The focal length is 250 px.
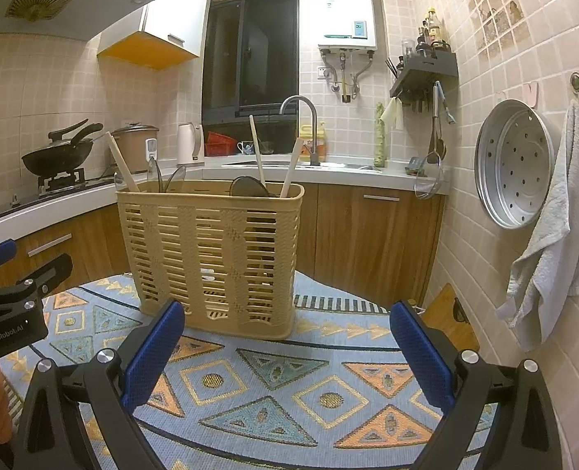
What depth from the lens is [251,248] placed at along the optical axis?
0.697ft

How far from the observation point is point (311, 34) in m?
1.232

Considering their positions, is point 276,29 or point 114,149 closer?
point 114,149

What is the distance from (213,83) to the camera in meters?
1.548

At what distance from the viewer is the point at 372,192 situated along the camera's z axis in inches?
36.55

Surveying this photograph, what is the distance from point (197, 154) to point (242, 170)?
39.8 cm

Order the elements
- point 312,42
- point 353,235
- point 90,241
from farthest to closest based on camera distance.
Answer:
1. point 312,42
2. point 353,235
3. point 90,241

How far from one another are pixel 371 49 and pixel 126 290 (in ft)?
5.146

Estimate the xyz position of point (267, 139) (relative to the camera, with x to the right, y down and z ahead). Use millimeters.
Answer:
(-145, -624, 1577)

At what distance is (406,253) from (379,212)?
0.211 metres

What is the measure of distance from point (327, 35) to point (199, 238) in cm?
148.8

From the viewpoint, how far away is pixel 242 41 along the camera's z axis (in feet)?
4.536

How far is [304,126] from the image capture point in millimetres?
1405

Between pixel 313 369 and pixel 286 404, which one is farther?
pixel 313 369

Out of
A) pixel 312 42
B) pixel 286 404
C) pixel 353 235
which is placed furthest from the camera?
pixel 312 42

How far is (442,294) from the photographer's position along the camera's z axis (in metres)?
0.754

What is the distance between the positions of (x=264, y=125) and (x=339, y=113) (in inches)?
19.39

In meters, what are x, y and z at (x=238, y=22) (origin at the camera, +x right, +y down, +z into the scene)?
(-0.372, -1.562, 1.346)

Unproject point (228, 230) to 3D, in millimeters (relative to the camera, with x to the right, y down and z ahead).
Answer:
(-51, -4, 206)

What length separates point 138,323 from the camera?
9.42 inches

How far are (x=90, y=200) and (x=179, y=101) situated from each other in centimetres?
112.1

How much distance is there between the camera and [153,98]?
129.7 cm

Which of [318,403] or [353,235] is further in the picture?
[353,235]
